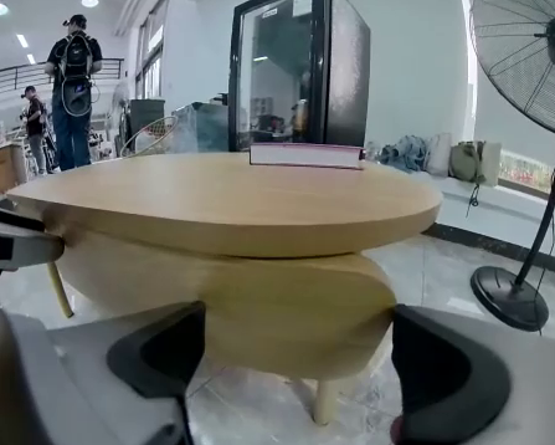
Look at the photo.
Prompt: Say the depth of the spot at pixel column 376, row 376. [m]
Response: Somewhere near 0.348 meters.

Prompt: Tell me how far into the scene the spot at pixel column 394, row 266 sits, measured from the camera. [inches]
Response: The depth is 29.7 inches.

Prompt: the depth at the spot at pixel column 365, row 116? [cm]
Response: The spot at pixel column 365, row 116 sits about 71.2 centimeters away.

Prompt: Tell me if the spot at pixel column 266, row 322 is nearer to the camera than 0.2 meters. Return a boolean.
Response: true

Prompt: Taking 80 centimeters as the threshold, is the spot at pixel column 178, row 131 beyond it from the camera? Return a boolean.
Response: true

